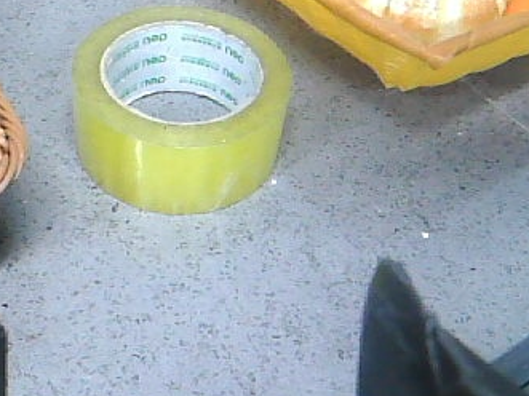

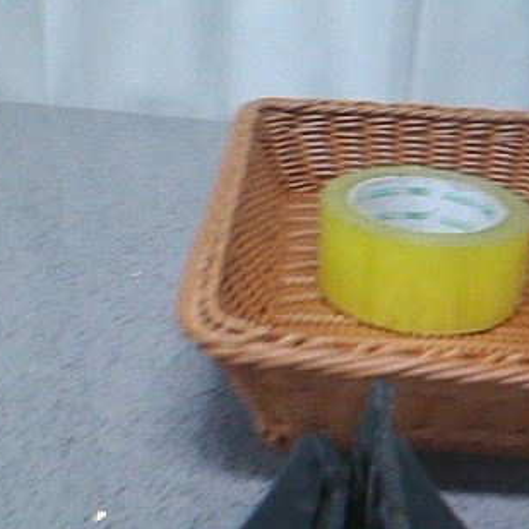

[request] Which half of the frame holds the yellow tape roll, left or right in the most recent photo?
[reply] Right.
